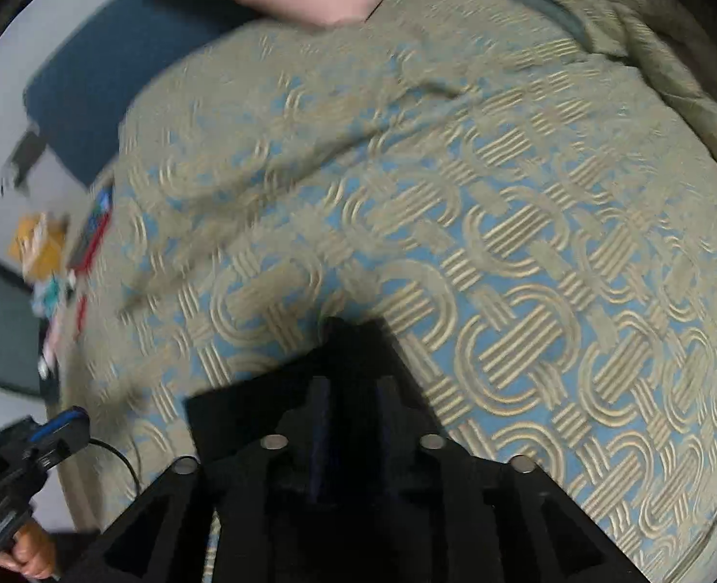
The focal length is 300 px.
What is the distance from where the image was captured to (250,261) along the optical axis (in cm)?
21.8

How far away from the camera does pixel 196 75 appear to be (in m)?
0.241

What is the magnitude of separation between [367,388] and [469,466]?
0.097 m

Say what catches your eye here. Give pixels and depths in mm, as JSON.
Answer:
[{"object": "pants", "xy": [265, 404], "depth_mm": 170}]

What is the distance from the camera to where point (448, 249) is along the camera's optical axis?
19.3cm

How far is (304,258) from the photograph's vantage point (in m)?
0.210

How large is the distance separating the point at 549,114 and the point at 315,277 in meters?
0.279

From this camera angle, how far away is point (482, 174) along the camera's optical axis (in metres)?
0.208

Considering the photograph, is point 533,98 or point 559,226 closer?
point 559,226

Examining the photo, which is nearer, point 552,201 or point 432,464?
point 432,464

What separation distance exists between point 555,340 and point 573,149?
186 mm

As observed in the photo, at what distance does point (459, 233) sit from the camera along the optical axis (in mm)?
196

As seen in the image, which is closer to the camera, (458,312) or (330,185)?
(458,312)

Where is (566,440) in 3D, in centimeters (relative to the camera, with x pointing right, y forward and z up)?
(12.6, 13.1, -8.7)

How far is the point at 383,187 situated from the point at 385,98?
9.5 cm

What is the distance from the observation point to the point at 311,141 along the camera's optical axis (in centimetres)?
21.4

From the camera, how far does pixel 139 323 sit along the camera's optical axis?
212 millimetres

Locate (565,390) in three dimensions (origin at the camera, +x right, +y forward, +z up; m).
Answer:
(0.127, 0.143, -0.058)
